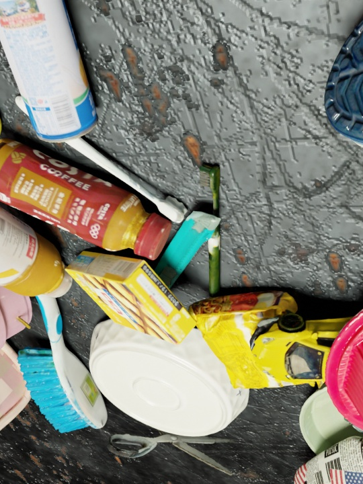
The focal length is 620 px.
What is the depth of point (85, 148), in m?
0.54
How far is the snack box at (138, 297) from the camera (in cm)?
61.7
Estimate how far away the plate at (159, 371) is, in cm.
73.7
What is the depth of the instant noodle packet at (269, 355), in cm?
62.0
